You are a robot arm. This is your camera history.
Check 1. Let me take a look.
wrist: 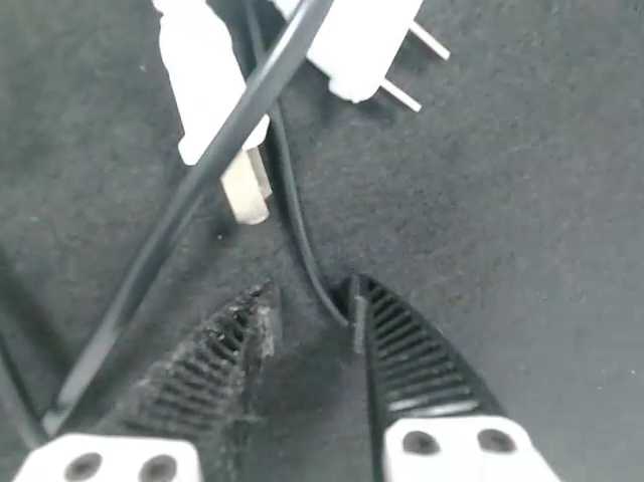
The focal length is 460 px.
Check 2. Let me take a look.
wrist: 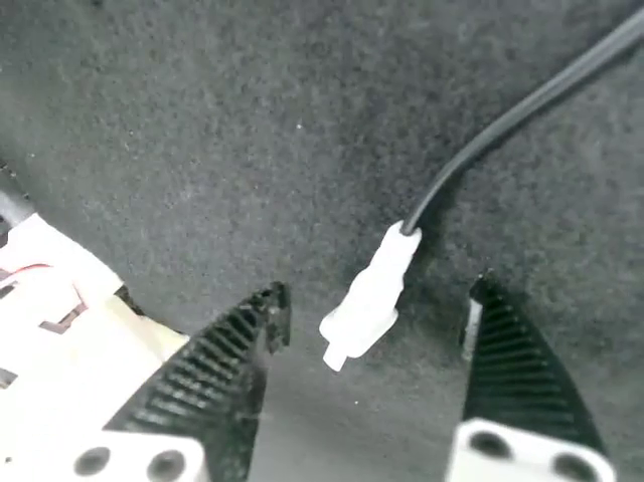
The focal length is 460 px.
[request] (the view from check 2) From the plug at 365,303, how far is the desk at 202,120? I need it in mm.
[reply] 67 millimetres
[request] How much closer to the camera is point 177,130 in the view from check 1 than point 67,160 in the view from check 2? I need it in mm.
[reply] 64 millimetres
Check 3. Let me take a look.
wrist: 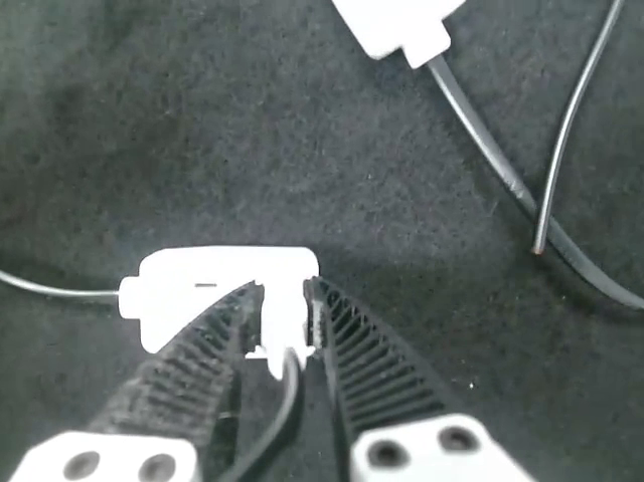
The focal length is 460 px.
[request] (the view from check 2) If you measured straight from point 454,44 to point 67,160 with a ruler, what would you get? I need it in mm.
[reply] 137 millimetres
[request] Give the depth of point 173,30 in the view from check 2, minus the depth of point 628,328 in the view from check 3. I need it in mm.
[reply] -30 millimetres
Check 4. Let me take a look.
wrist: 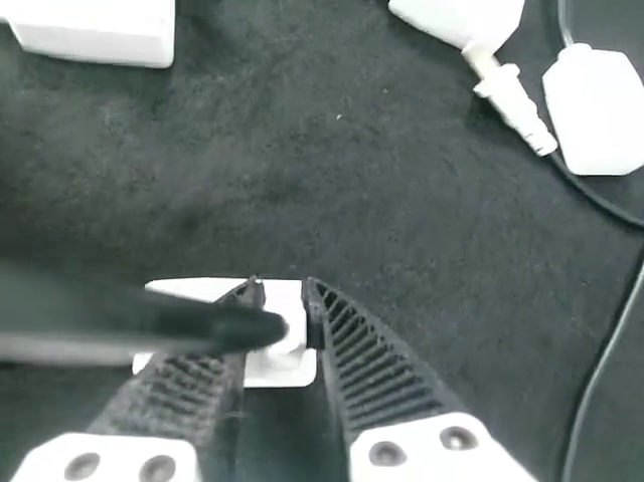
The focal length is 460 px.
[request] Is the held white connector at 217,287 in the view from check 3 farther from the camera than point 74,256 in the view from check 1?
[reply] yes
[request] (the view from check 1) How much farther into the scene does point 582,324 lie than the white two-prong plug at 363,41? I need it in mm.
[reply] 65 millimetres
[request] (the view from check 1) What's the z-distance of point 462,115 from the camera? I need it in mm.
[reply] 119 millimetres
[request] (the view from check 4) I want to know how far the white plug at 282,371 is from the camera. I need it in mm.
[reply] 127 millimetres
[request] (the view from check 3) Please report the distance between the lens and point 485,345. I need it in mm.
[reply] 142 millimetres
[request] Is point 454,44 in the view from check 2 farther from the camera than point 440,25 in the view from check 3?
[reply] no
